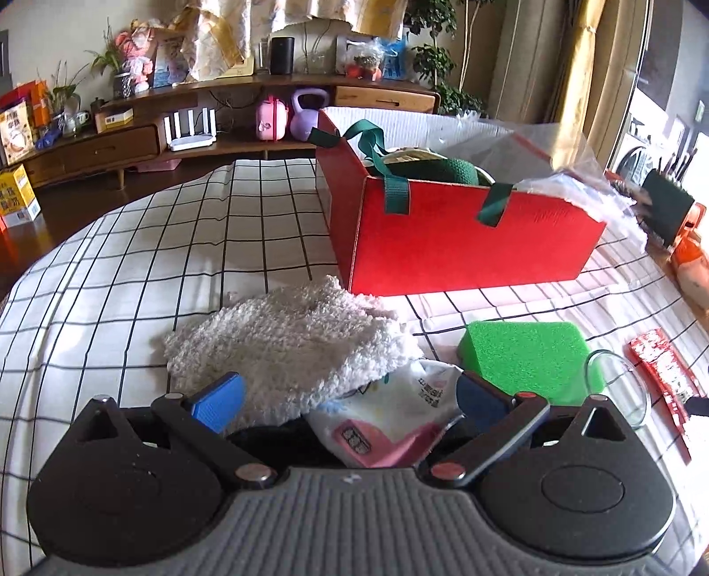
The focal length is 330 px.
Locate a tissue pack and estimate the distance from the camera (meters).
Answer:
(386, 421), 0.154 meters

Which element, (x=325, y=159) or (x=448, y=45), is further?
(x=448, y=45)

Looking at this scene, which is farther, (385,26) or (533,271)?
(385,26)

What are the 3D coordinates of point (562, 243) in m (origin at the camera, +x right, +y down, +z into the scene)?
(0.209, -0.051, 0.278)

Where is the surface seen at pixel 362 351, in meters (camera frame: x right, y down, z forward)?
(0.006, 0.029, 0.167)

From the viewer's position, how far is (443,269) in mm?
269

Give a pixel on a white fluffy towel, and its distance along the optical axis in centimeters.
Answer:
[293, 350], 19.0 centimeters

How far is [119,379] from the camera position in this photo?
189 mm

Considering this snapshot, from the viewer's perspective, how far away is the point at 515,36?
1192mm

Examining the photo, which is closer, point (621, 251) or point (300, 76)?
point (621, 251)

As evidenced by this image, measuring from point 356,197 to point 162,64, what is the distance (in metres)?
1.813

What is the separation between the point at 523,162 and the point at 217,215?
402 millimetres

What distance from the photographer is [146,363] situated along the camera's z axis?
0.203 meters

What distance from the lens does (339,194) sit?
0.907 feet

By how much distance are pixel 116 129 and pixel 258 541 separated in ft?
5.767

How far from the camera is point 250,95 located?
150.8cm

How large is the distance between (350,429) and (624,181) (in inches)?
29.91

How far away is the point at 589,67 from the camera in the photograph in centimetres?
105.9

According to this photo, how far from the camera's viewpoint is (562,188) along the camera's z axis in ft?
0.654
